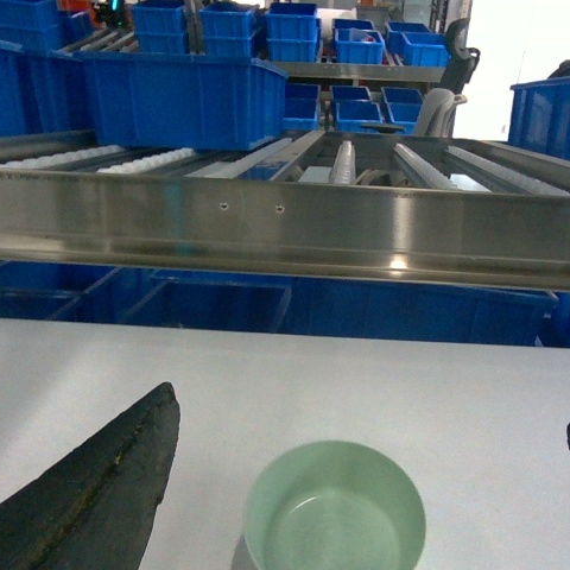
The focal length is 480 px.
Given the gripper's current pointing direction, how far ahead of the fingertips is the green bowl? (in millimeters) 157
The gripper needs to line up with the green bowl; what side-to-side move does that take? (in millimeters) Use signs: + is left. +12
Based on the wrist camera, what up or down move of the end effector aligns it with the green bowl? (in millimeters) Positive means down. +253
